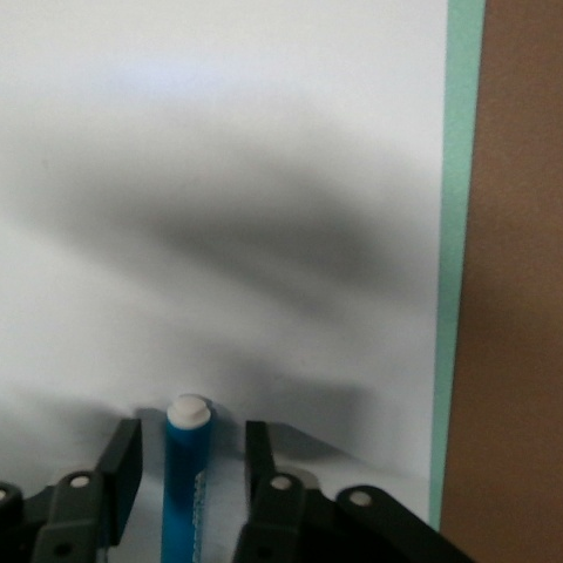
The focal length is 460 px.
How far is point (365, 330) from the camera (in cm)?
15.1
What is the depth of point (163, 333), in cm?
15.9
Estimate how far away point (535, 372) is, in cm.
14.9
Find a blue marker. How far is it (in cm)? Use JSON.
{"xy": [190, 415], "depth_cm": 15.1}
